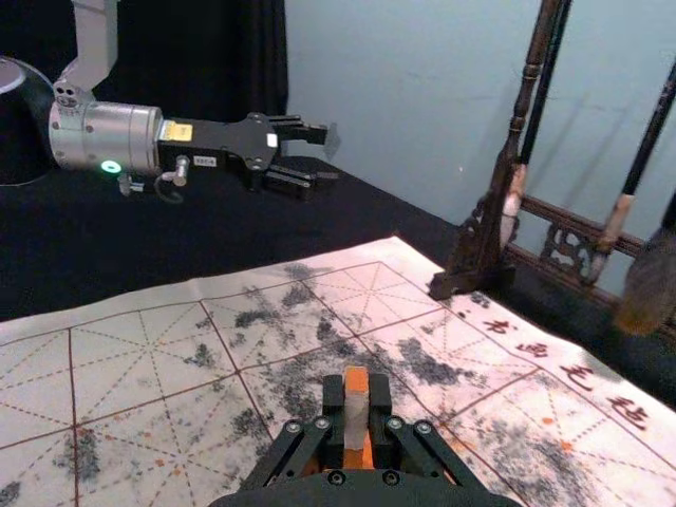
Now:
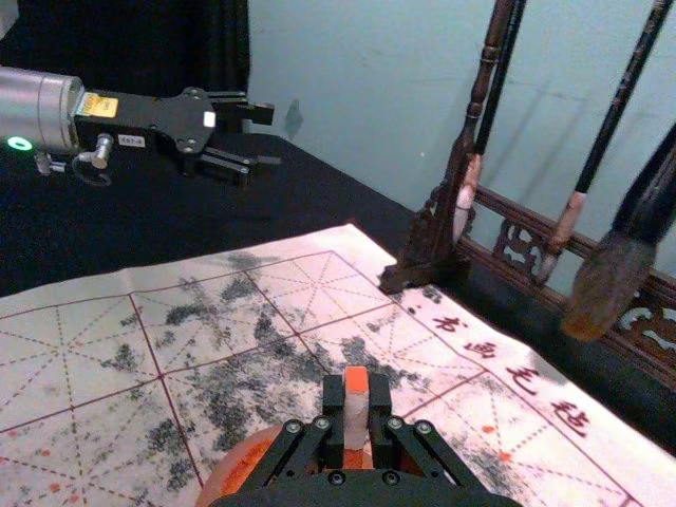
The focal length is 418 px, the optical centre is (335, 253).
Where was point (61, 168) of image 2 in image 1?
[140, 188]
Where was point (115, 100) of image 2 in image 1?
[190, 126]
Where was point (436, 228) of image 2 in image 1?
[483, 236]
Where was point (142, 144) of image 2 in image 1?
[213, 163]
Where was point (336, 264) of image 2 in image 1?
[385, 273]
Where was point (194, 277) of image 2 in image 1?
[256, 286]
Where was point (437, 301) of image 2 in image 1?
[486, 306]
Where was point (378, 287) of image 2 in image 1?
[428, 294]
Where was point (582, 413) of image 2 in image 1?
[640, 408]
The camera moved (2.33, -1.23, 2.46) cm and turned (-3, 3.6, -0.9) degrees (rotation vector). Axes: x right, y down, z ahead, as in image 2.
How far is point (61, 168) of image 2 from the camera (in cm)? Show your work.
Match in image 1: (140, 188)
Lens distortion: small
With the camera's turn undone = (140, 188) rotated by (3, -3.6, 0.9) degrees = (106, 159)
Shift in x = 106 - 61 = 45 px
Pixels from centre = 106 - 335 = -229 px
Depth = (focal length · move right - pixels from centre · move ahead) / shift = (418 · 2.33 - (-229) · 2.46) / 45 = (973.94 - (-563.34)) / 45 = 1537.28 / 45 = 34.2 cm
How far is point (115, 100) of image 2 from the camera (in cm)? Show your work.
Match in image 1: (190, 126)
Lens distortion: small
With the camera's turn undone = (190, 126) rotated by (3, -3.6, 0.9) degrees = (159, 96)
Shift in x = 159 - 115 = 44 px
Pixels from centre = 159 - 335 = -176 px
Depth = (focal length · move right - pixels from centre · move ahead) / shift = (418 · 2.33 - (-176) · 2.46) / 44 = (973.94 - (-432.96)) / 44 = 1406.9 / 44 = 32.0 cm
